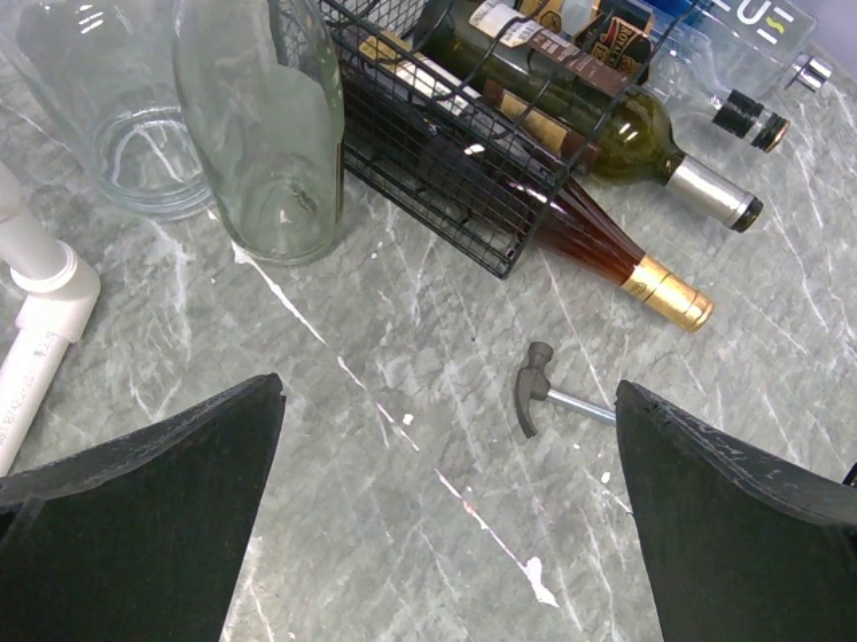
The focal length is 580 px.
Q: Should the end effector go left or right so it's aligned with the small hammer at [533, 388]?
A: My answer: right.
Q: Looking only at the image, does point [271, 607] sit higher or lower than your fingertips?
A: In the image, point [271, 607] appears lower than the fingertips.
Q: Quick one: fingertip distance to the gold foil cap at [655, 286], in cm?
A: Looks like 28.9 cm.
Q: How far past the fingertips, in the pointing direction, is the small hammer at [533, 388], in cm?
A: About 13.6 cm, forward only.
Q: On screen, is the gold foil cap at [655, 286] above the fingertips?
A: Yes.
